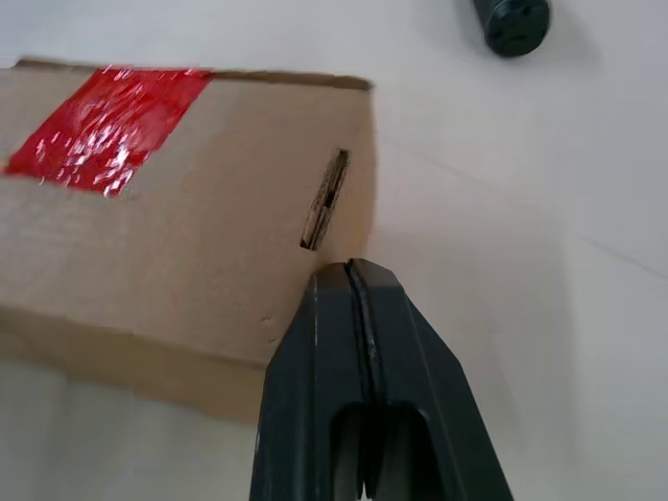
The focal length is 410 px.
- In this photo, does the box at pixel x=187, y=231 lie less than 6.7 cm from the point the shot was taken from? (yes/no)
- no
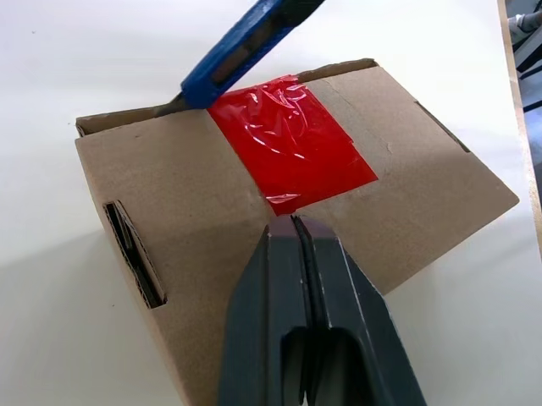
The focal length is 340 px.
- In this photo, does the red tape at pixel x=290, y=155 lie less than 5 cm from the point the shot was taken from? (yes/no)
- no
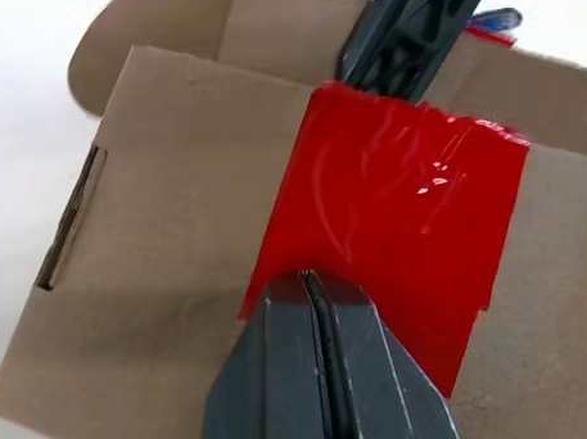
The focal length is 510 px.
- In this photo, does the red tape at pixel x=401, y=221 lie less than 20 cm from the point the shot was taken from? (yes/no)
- yes
